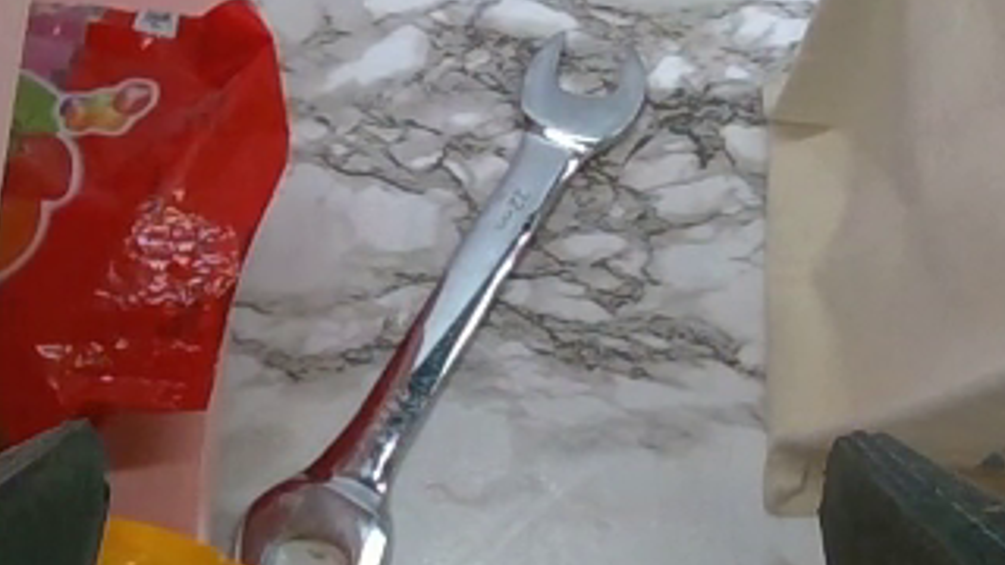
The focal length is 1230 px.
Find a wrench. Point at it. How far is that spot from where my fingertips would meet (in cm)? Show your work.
Where the fingertips would meet: pixel (467, 465), depth: about 14.9 cm
Wrench: pixel (450, 312), depth: about 40.9 cm
Forward = object depth - fingertip depth = 40.9 - 14.9 = 26.0 cm
Right of the fingertips: about -1.7 cm
Down from the fingertips: about -1.8 cm
Total distance = sqrt(forward^2 + right^2 + down^2) = sqrt(26.0^2 + (-1.7)^2 + (-1.8)^2) = 26.1 cm
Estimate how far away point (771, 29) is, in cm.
44.1
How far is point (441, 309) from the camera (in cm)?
40.9
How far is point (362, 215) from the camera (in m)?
0.425
